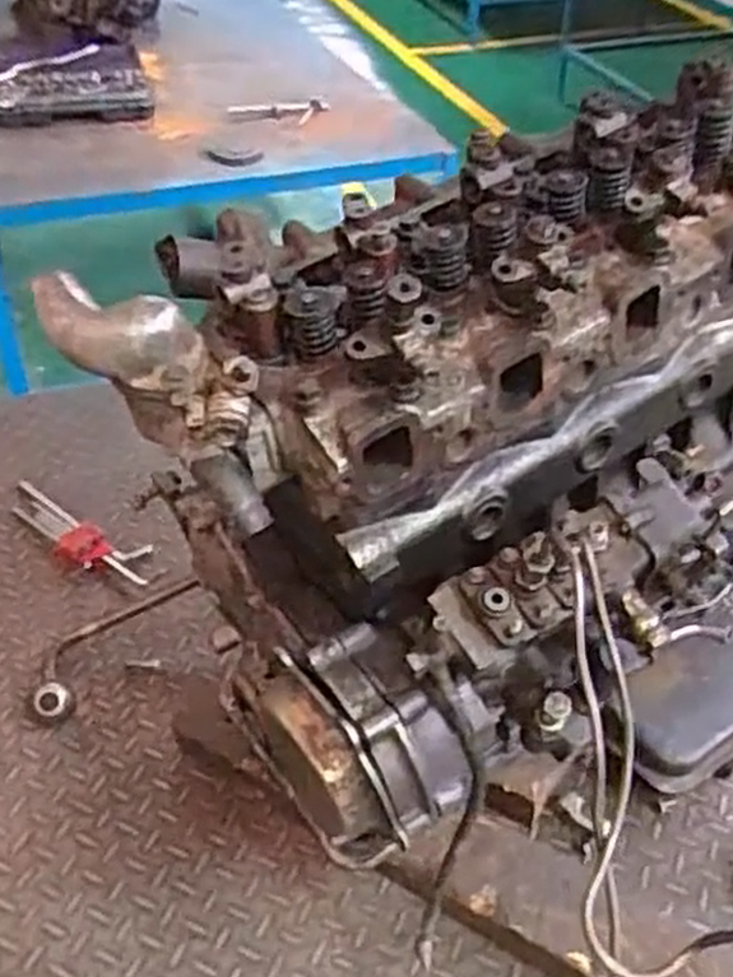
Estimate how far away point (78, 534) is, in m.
1.210
